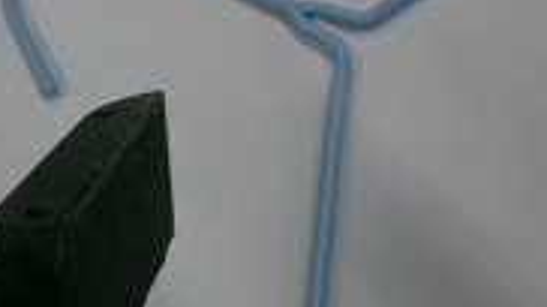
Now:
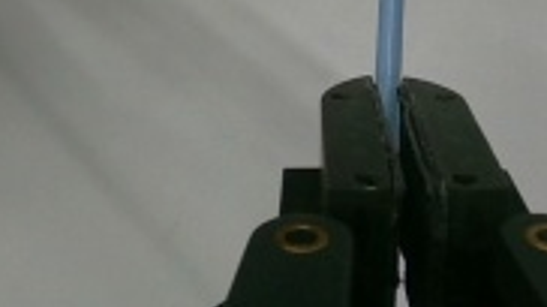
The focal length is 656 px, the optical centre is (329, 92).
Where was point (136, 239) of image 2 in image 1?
hidden
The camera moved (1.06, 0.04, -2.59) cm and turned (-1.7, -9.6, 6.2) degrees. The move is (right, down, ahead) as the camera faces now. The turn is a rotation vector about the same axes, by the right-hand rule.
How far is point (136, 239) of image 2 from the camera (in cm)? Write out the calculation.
Match in image 1: hidden, so can't triangulate
Depth by eye ≈ 18.3 cm
